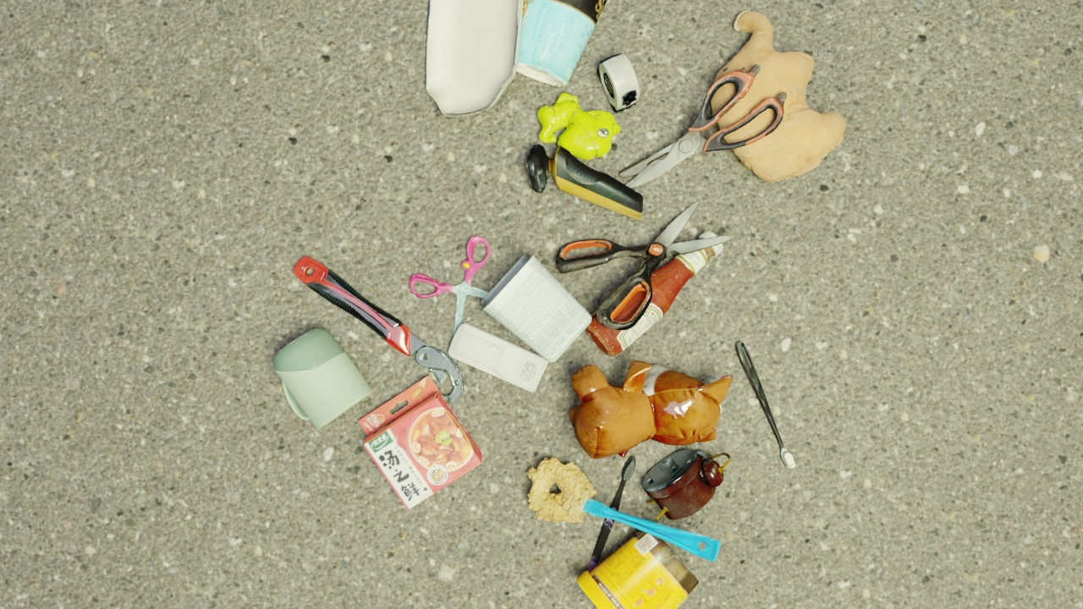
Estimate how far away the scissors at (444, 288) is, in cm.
100.9
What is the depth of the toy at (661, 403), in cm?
97.3
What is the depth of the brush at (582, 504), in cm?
95.7
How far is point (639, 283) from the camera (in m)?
0.97
